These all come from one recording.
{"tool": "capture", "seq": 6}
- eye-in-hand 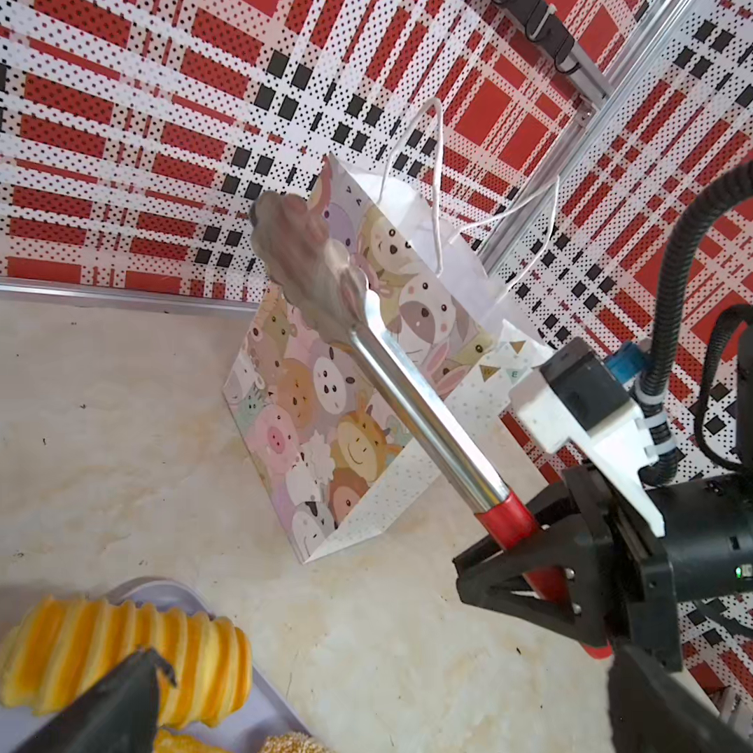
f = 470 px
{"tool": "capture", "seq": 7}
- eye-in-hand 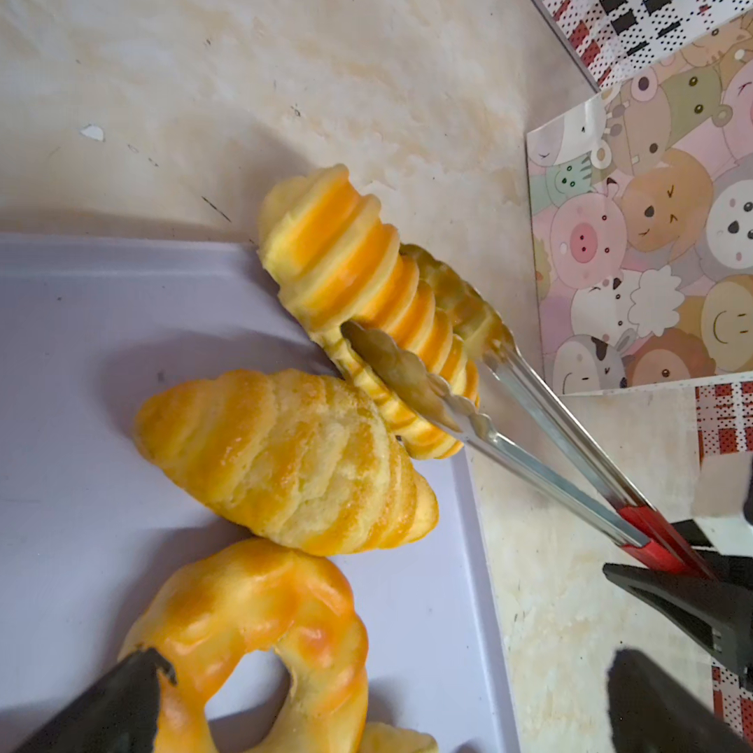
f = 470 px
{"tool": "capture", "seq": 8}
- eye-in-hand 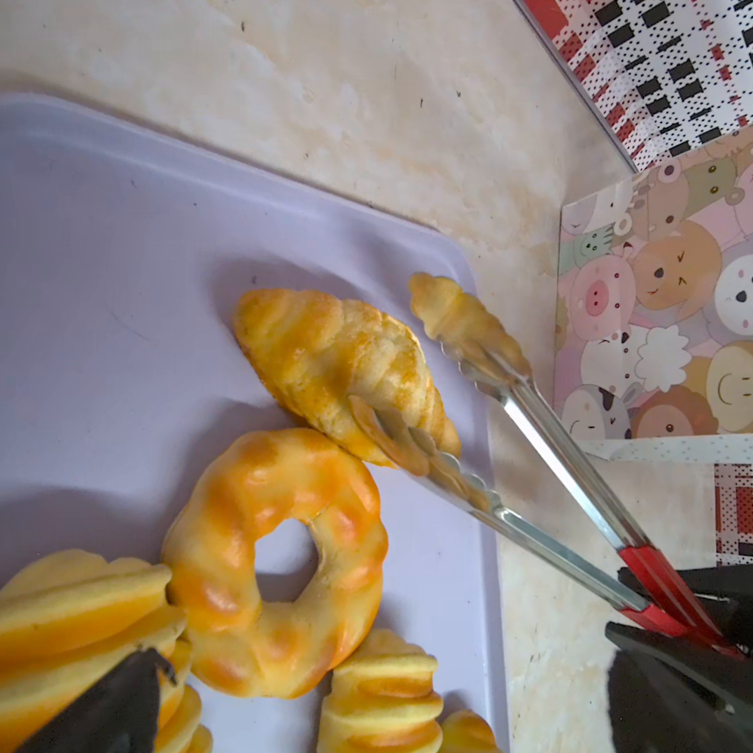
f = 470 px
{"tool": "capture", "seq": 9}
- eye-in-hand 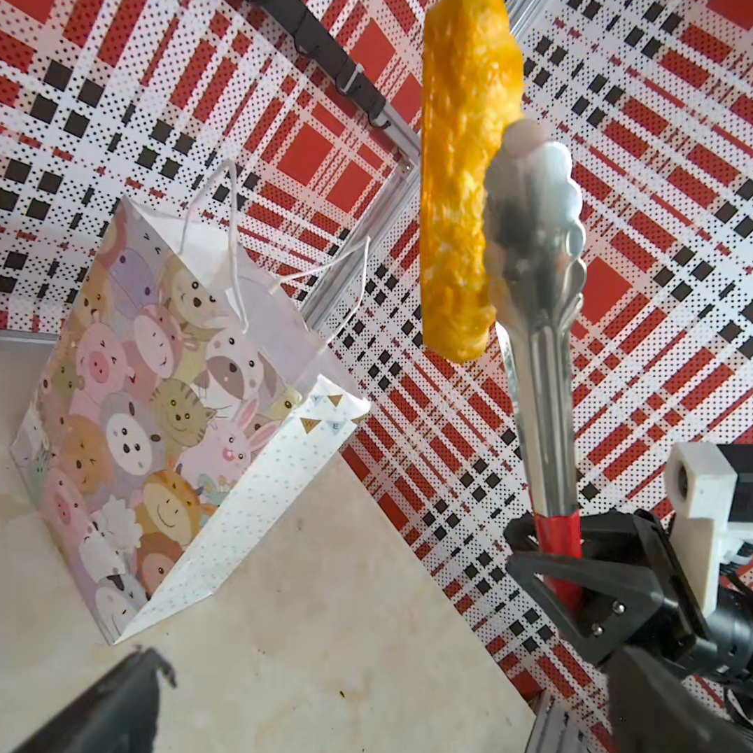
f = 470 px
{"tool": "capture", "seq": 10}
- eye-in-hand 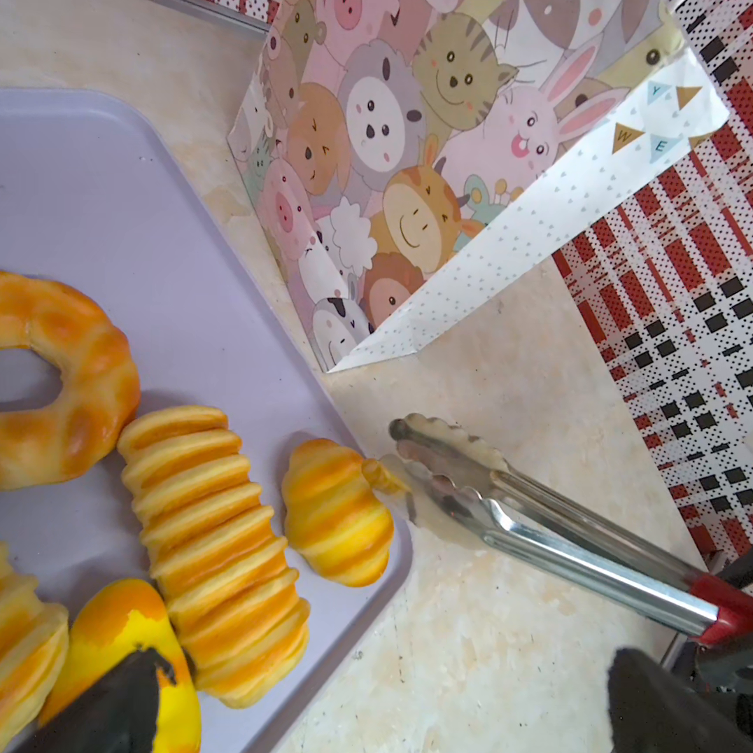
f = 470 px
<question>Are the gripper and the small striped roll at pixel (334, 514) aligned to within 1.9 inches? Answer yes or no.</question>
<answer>no</answer>
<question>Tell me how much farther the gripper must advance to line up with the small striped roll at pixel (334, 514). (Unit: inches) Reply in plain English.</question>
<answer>Estimated 6.4 inches.</answer>
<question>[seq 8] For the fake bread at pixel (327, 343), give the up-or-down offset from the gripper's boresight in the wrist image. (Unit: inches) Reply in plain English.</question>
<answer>Move 0.9 inches up.</answer>
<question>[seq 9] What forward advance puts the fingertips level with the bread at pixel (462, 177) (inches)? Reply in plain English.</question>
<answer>The bread at pixel (462, 177) is 5.0 inches ahead.</answer>
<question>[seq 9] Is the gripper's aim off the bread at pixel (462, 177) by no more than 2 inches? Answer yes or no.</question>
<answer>no</answer>
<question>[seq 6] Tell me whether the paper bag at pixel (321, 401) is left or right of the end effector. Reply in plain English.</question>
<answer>Left for the paper bag at pixel (321, 401).</answer>
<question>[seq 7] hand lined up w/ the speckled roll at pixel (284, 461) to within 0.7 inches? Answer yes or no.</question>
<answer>no</answer>
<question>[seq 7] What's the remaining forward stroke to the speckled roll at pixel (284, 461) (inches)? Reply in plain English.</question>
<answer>About 3.1 inches along the axis.</answer>
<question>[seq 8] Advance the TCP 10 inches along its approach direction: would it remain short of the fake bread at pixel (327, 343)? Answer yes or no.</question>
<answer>no</answer>
